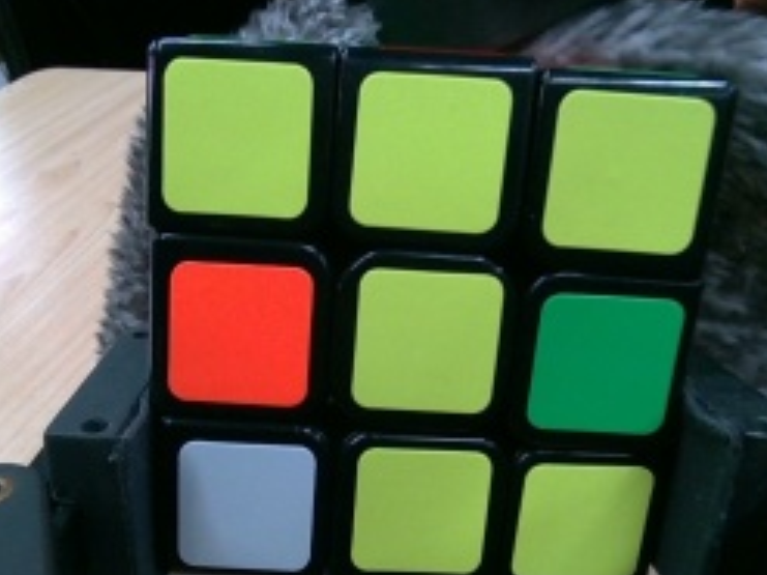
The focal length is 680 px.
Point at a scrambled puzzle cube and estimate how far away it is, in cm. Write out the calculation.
Location: (430, 212)
Edges: (152, 304), (692, 328)
Apparent span = √((692 - 152)² + (328 - 304)²) = 541 px
Real span ≈ 6.5 cm
Distance = focal length · real span / apparent span = 680 · 6.5 / 541 = 8.2 cm
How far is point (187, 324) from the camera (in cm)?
8.1
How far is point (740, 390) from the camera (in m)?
0.084
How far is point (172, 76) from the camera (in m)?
0.074
